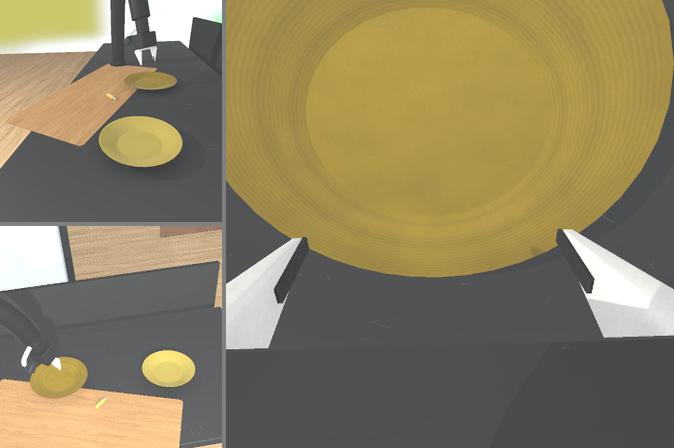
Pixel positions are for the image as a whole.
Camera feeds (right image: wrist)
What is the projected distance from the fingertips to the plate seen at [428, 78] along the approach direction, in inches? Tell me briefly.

Estimated 2.7 in.

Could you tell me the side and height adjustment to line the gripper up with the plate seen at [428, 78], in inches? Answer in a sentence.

Translate 0.0 in left and 1.4 in up.

